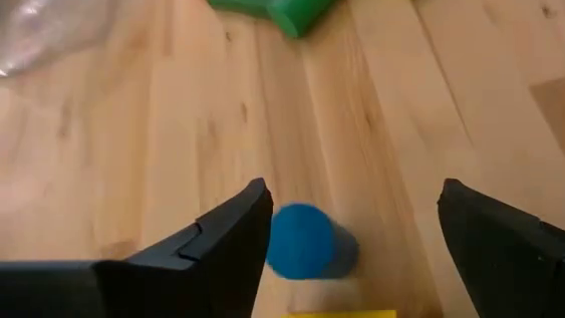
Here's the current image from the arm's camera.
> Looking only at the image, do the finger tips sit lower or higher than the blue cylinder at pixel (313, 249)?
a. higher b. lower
a
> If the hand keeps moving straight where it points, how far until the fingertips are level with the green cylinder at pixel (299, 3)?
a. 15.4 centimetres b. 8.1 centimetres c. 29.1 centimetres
a
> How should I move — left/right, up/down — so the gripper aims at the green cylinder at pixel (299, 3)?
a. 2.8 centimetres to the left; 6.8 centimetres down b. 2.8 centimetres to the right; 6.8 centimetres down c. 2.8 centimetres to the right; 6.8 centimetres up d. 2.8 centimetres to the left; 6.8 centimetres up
d
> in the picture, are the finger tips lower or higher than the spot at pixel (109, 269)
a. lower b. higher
b
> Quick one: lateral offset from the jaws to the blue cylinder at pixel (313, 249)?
1.5 centimetres to the left.
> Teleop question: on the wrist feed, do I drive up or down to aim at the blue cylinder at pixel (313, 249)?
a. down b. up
a
